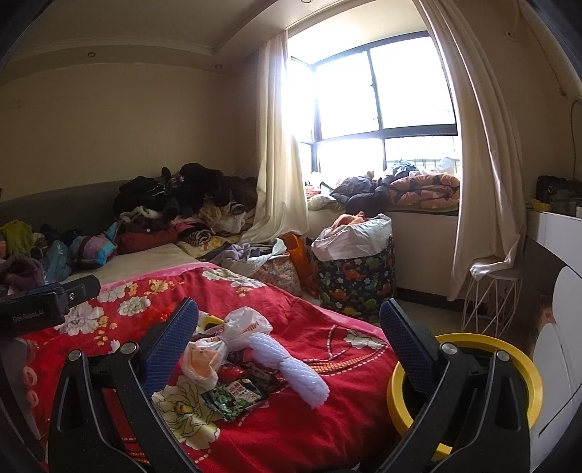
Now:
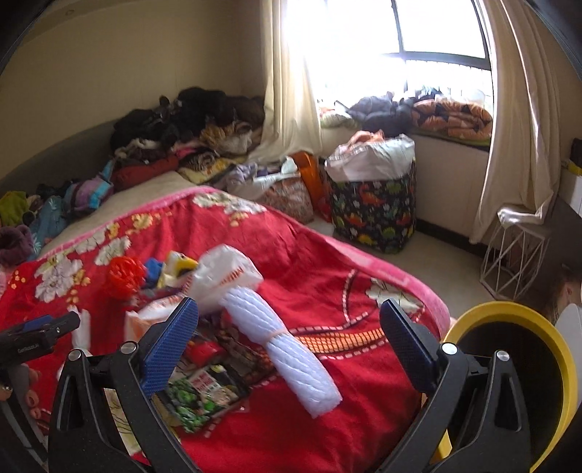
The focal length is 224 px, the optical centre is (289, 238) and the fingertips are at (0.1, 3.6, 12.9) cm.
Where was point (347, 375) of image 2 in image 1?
[333, 384]
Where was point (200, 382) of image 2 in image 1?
[235, 389]
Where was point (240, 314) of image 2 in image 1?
[260, 346]
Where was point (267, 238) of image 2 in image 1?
[270, 305]
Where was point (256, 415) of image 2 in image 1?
[274, 409]
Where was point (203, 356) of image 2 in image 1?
[235, 375]
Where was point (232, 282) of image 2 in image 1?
[252, 331]
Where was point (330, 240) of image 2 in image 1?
[317, 307]
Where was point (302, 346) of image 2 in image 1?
[304, 364]
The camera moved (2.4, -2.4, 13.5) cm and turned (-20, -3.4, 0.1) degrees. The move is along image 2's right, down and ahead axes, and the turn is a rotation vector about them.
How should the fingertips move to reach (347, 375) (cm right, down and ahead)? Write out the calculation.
Match in image 1: (333, 384)
Lens distortion: too large to triangulate
Estimated depth: about 17.3 cm
Right of the camera: about 5.3 cm
Down from the camera: about 12.6 cm
Offset = (right, down, depth) - fingertips = (5.3, 12.6, 17.3) - (0.1, 3.6, 12.9) = (5.2, 9.0, 4.4) cm
Between the fingers? no
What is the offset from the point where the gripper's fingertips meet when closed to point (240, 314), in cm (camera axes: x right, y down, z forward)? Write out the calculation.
Match in image 1: (260, 346)
Lens distortion: too large to triangulate
Estimated depth: about 20.4 cm
Right of the camera: about -4.8 cm
Down from the camera: about 7.3 cm
Offset = (right, down, depth) - fingertips = (-4.8, 7.3, 20.4) - (0.1, 3.6, 12.9) = (-4.9, 3.7, 7.5) cm
Between the fingers? no
